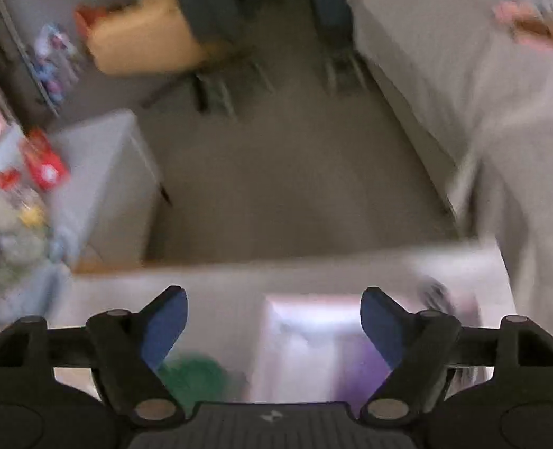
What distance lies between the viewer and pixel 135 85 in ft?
8.051

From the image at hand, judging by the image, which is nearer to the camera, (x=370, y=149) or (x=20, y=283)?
(x=20, y=283)

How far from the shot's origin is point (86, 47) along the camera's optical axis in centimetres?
332.5

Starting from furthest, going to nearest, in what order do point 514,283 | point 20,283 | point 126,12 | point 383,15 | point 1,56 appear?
point 1,56, point 126,12, point 383,15, point 20,283, point 514,283

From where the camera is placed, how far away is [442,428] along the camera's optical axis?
0.051 metres

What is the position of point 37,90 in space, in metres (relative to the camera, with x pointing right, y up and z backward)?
(-1.760, 0.958, -2.394)

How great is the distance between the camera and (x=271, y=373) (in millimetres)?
348

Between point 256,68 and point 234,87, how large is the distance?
5.96 inches

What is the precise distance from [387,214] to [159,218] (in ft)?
2.680

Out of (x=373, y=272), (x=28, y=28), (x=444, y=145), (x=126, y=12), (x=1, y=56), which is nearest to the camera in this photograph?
(x=373, y=272)

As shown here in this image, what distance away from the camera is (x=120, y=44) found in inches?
63.31

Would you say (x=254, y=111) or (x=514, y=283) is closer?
(x=514, y=283)

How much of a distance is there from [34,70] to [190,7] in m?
1.698

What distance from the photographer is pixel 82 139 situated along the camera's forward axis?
1.142m

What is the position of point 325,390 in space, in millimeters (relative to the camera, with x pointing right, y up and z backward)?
(47, -159, -354)

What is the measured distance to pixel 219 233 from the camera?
130.8cm

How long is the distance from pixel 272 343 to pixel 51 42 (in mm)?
3429

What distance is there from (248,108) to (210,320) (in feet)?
5.023

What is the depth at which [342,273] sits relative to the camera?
0.444 meters

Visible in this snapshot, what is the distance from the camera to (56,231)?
32.65 inches

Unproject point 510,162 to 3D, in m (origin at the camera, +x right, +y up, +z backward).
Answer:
(0.429, 0.107, -0.626)

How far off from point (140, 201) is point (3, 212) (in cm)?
41.7

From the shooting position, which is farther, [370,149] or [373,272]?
[370,149]
